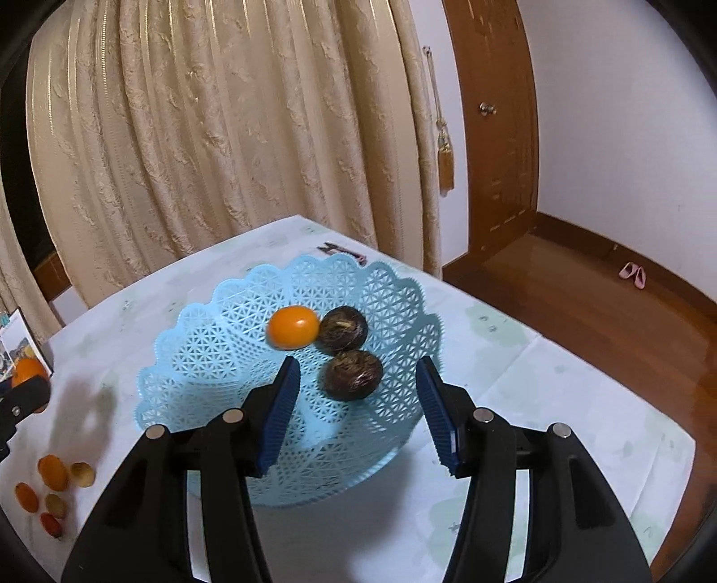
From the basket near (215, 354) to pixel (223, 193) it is 51.5 centimeters.
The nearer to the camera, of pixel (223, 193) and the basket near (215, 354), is the basket near (215, 354).
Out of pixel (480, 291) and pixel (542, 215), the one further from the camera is pixel (542, 215).
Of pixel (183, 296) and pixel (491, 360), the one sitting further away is pixel (183, 296).
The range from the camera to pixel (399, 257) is 95.7 centimeters.
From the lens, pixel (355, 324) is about 20.3 centimeters away.
